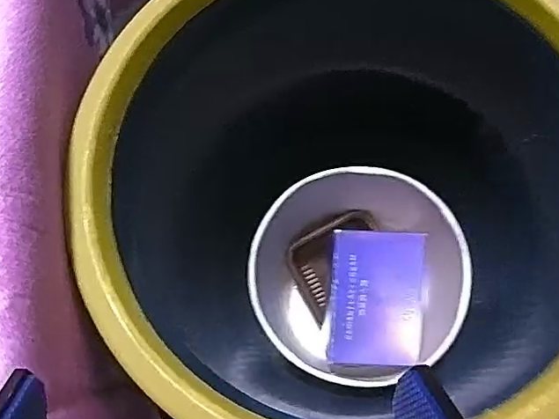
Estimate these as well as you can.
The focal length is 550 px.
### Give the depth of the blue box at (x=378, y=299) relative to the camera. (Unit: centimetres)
The blue box at (x=378, y=299) has a depth from the camera of 29.4 centimetres.

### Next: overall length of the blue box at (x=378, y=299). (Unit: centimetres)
The maximum extent of the blue box at (x=378, y=299) is roughly 8.1 centimetres.

